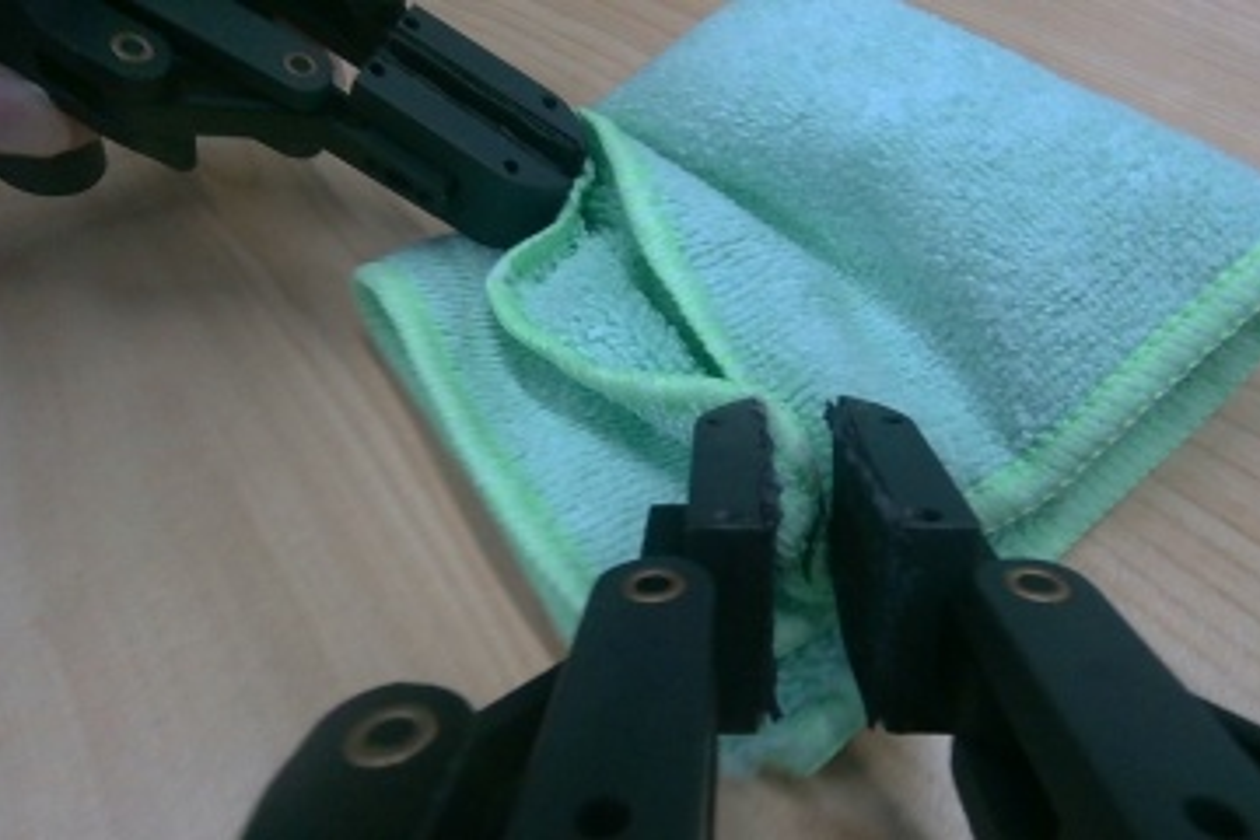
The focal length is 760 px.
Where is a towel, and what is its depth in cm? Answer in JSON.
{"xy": [876, 218], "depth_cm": 11.1}
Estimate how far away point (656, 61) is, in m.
0.152
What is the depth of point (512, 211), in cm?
13.8
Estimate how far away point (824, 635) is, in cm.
9.6
